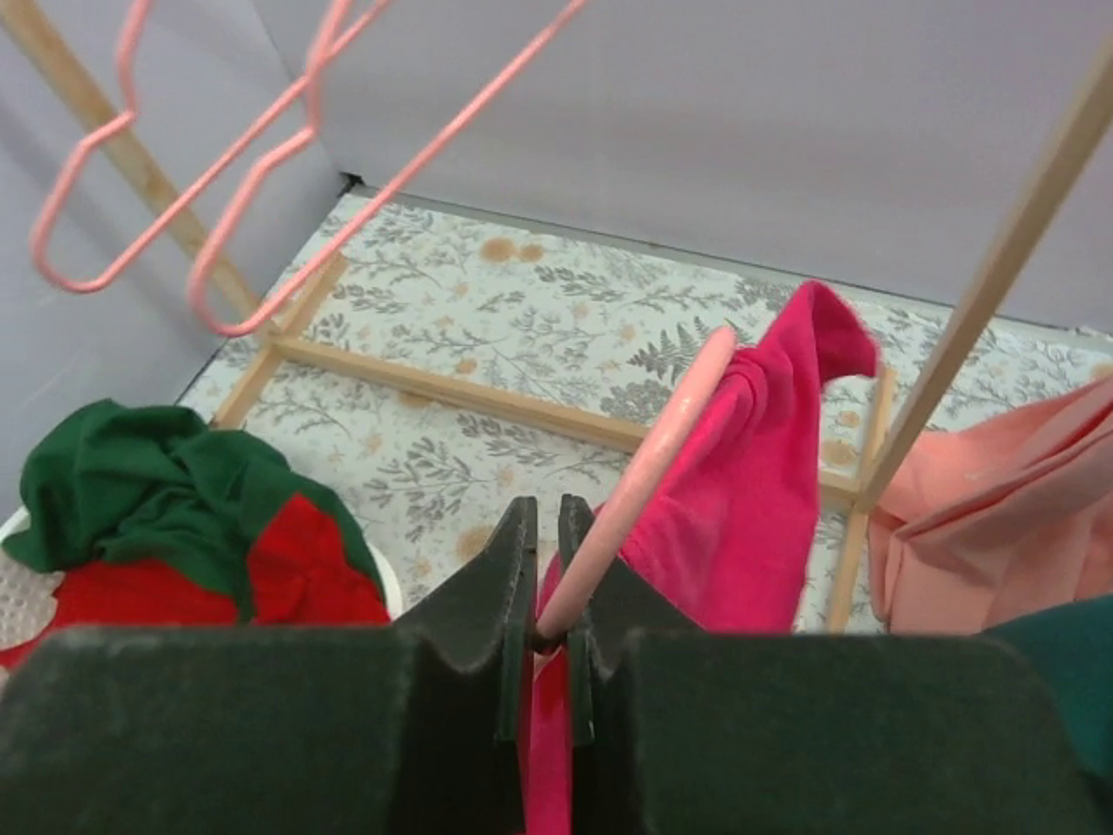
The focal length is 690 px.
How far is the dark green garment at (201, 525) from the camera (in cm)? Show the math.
Real size ≈ 11.6 cm
Opposite edges: (190, 578), (223, 430)
Apparent size = √((223 - 190)² + (578 - 430)²) = 152 px
Depth = focal length · real size / apparent size = 690 · 11.6 / 152 = 52.7 cm
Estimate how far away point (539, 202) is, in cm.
79.3
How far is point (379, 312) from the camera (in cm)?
75.3
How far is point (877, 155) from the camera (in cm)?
59.1
